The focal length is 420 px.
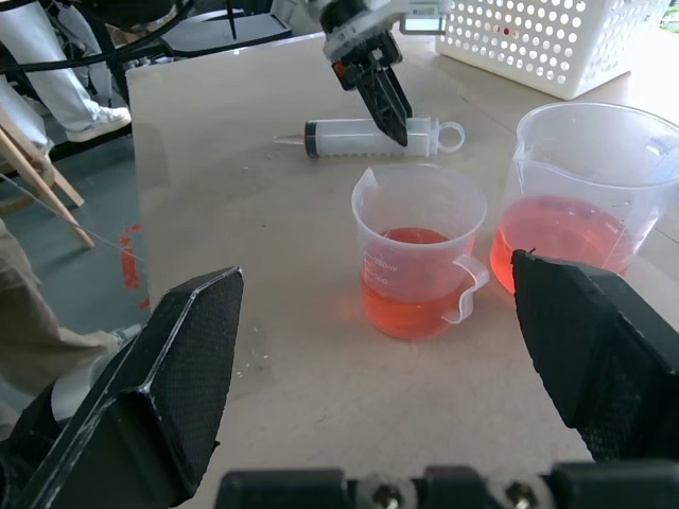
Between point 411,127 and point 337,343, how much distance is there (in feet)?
0.749

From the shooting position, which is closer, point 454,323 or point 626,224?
point 626,224

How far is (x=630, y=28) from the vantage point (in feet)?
1.466

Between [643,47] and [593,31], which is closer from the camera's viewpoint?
[593,31]

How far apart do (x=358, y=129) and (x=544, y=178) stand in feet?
0.691

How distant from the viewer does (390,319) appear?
25.9 centimetres

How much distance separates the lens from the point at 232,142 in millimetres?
452

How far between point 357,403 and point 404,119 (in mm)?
264

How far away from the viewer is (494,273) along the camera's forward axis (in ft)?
0.983

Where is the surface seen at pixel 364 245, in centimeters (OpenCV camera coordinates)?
(1.7, -0.5, 23.4)

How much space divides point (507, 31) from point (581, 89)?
0.112 meters

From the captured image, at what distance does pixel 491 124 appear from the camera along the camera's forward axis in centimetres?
44.7

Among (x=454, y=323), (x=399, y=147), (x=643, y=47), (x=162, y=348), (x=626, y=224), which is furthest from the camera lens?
(x=643, y=47)

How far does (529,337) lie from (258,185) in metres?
0.334

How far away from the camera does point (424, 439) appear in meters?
0.223

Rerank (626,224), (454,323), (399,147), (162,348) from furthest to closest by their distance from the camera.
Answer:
(399,147) → (454,323) → (626,224) → (162,348)

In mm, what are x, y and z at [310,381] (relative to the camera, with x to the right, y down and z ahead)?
(-14, 77, 252)

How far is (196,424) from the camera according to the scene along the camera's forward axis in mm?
71

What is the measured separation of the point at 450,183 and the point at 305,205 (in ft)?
0.485

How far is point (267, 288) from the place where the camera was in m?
0.305

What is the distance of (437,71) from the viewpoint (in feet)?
1.823

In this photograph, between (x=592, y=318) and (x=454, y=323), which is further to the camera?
(x=454, y=323)

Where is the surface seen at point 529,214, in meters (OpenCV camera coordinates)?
(0.119, -0.024, 0.252)
